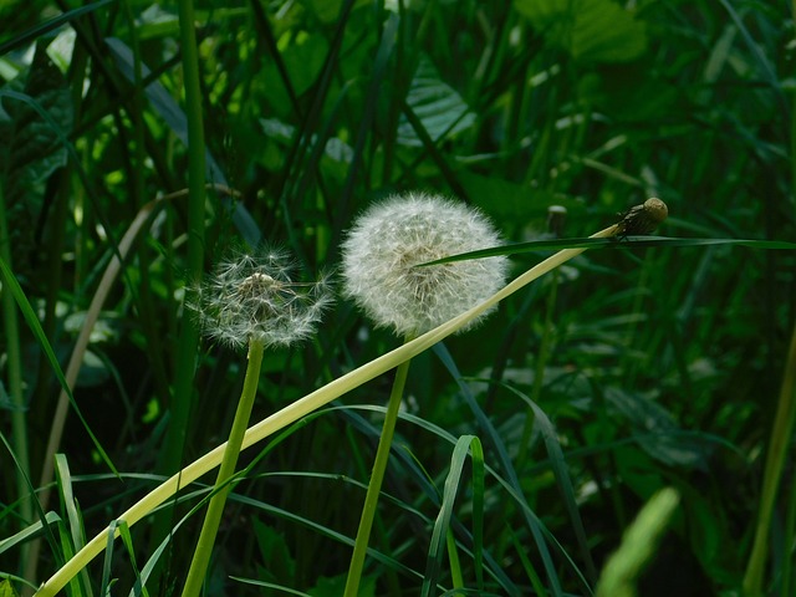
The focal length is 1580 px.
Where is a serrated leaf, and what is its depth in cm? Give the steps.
Position in the image: (433, 107)
Opposite edges: (425, 57), (435, 141)
Apparent size = √((435 - 425)² + (141 - 57)²) = 85 px
Real size ≈ 3.8 cm
Distance = focal length · real size / apparent size = 1580 · 3.8 / 85 = 70.6 cm
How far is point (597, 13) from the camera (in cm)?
79.3
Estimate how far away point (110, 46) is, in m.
0.622
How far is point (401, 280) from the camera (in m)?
0.451
